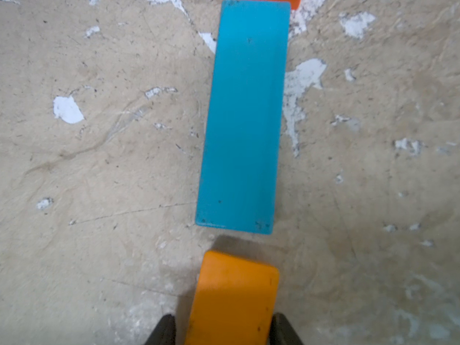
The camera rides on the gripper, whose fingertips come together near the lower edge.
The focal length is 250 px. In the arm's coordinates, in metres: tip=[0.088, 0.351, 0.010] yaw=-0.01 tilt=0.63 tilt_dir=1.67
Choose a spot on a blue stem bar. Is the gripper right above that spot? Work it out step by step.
Blue stem bar: pixel (242, 118)
Going straight down, the gripper lands at: (222, 329)
Error right in the image ≈ 0.008 m
Error up in the image ≈ 0.076 m
Image right, in the arm's axes = (cos(yaw), sin(yaw)) = (cos(-0.01), sin(-0.01)) = (1.000, -0.010)
Image up, in the arm's axes = (-sin(yaw), cos(yaw)) = (0.010, 1.000)
Move = error right × image right + error up × image up = 0.008 × (1.000, -0.010) + 0.076 × (0.010, 1.000) = (0.009, 0.076) m
New position = tip + move = (0.088, 0.351) + (0.009, 0.076) = (0.097, 0.427) m
Distance to move = √(0.009² + 0.076²) = 0.077 m
Lined up (within 0.02 m)? 0.077 ≥ 0.02, so no
